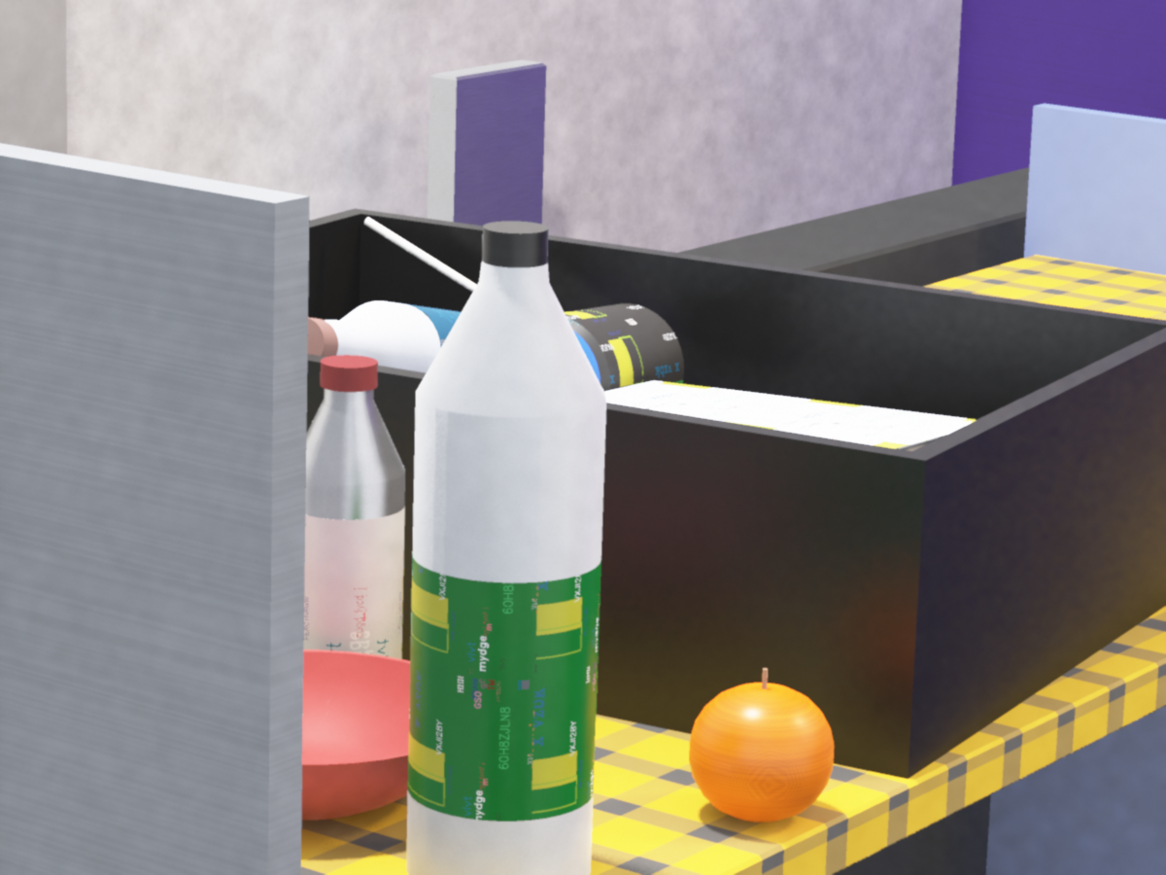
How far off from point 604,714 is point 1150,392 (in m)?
0.397

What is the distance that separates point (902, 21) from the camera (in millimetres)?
6026

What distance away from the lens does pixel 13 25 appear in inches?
161.42

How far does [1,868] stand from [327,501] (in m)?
0.412

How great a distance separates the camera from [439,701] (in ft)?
5.511

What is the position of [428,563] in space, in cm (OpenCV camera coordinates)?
(-7.1, 5.8, 167.2)

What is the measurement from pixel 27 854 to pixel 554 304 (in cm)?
35.1

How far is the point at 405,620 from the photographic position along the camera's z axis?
2014 millimetres

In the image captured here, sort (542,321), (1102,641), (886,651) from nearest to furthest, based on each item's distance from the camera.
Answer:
1. (542,321)
2. (886,651)
3. (1102,641)

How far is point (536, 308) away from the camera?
165.1 cm

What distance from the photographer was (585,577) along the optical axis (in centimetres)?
167.5

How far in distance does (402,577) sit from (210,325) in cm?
54.7

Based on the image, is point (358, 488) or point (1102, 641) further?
point (1102, 641)

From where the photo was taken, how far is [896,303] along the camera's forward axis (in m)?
2.257

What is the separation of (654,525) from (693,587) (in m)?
0.039

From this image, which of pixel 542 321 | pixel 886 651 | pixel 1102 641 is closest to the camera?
pixel 542 321

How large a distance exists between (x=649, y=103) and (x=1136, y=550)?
140.03 inches

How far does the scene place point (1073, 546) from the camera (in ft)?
6.701

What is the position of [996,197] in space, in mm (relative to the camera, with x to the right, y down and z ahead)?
(394, -228, 3460)

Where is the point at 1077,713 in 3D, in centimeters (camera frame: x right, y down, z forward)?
(27.3, 15.2, 201.1)

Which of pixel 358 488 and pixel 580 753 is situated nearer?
pixel 580 753

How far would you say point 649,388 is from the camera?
2.194 metres

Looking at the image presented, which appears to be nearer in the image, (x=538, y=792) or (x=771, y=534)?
(x=538, y=792)
